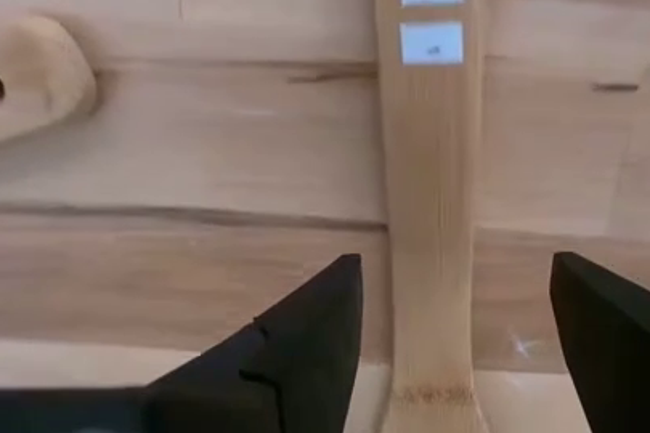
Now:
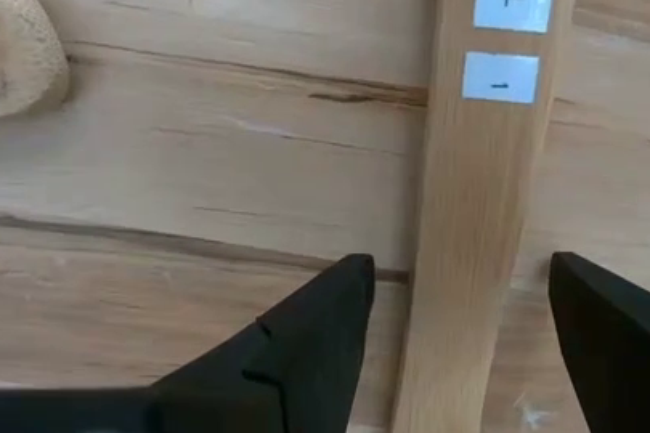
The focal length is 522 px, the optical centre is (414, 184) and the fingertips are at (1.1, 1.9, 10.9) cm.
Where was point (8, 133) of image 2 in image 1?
[58, 136]
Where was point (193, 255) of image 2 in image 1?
[213, 225]
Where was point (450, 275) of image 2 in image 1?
[421, 225]
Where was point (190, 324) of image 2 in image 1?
[218, 284]
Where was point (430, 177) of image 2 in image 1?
[389, 139]
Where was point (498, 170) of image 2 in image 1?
[445, 126]
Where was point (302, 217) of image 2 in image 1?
[295, 183]
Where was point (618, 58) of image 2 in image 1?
[544, 16]
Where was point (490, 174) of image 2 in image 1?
[439, 130]
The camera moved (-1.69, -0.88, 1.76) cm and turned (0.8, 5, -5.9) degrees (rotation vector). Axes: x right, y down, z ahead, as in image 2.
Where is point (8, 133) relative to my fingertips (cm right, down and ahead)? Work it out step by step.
In image 1: (58, 136)
Lens distortion: small
Without the rotation = (58, 136) rotated by (-0.8, -5, 5.9) degrees = (-5, 99)
Shift in y = 99 - 133 = -34 px
Pixels from centre = 99 - 184 = -85 px
Depth = (focal length * move down - pixels from centre * move ahead) / shift = (522 * (-0.88) - (-85) * 1.76) / (-34) = (-459.36 - (-149.6)) / (-34) = -309.76 / (-34) = 9.1 cm
Right of the camera = (x - centre x) * depth / focal length = (8 - 414) * 9.1 / 522 = -7.1 cm
Down from the camera = (y - centre y) * depth / focal length = (133 - 184) * 9.1 / 522 = -0.9 cm
From the fingertips = (right, down, depth) - fingertips = (-7.1, -0.9, 9.1) - (1.1, 1.9, 10.9) = (-8.2, -2.8, -1.8) cm
Would the fingertips close on that exact spot? no
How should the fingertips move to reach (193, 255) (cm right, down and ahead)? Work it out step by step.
In image 1: (213, 225)
Lens distortion: small
Without the rotation = (213, 225) rotated by (-0.8, -5, 5.9) degrees = (155, 210)
Shift in y = 210 - 255 = -45 px
Pixels from centre = 210 - 184 = 26 px
Depth = (focal length * move down - pixels from centre * move ahead) / shift = (522 * (-0.88) - 26 * 1.76) / (-45) = (-459.36 - 45.76) / (-45) = -505.12 / (-45) = 11.2 cm
Right of the camera = (x - centre x) * depth / focal length = (193 - 414) * 11.2 / 522 = -4.7 cm
Down from the camera = (y - centre y) * depth / focal length = (255 - 184) * 11.2 / 522 = 1.5 cm
From the fingertips = (right, down, depth) - fingertips = (-4.7, 1.5, 11.2) - (1.1, 1.9, 10.9) = (-5.8, -0.4, 0.3) cm
Would the fingertips close on that exact spot? no
